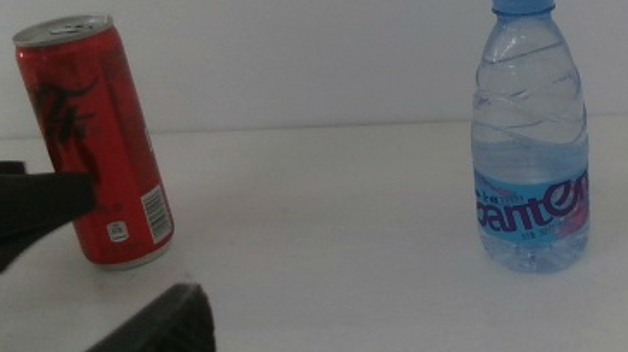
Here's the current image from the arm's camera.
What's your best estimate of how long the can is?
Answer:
Maybe 0.153 m.
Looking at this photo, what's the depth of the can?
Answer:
0.443 m or so.
